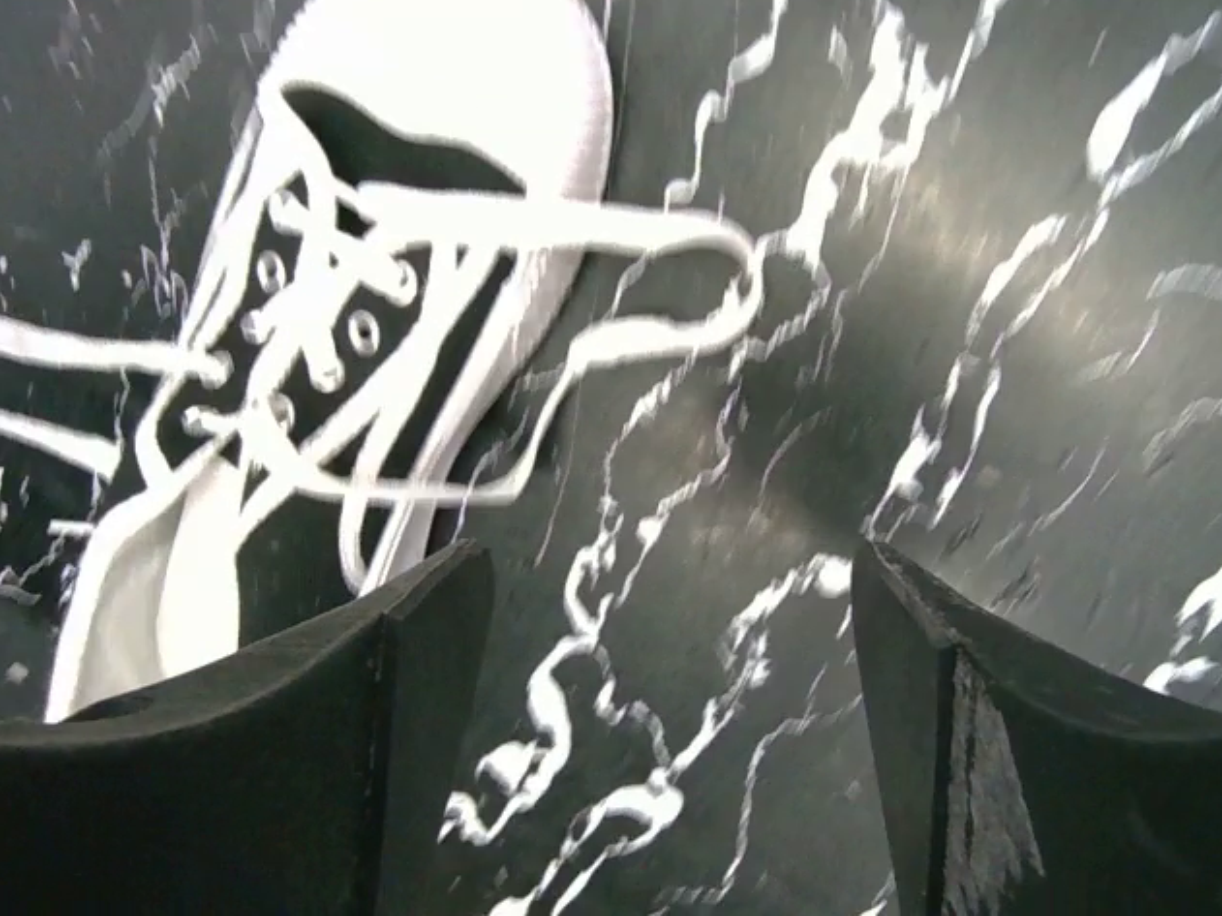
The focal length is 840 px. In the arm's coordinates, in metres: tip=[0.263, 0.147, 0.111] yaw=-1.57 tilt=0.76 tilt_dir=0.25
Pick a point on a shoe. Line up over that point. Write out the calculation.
Shoe: at (409, 217)
Spot straight below the gripper: (755, 475)
Error right in the image ≈ -0.075 m
Error up in the image ≈ 0.068 m
Image right, in the arm's axes = (cos(yaw), sin(yaw)) = (cos(-1.57), sin(-1.57)) = (0.001, -1.000)
Image up, in the arm's axes = (-sin(yaw), cos(yaw)) = (1.000, 0.001)
Move = error right × image right + error up × image up = -0.075 × (0.001, -1.000) + 0.068 × (1.000, 0.001) = (0.068, 0.075) m
Target = tip + move = (0.263, 0.147) + (0.068, 0.075) = (0.331, 0.222) m
Length of the move = √(0.068² + 0.075²) = 0.101 m
Lined up to begin with (within 0.02 m)? 0.101 ≥ 0.02, so no
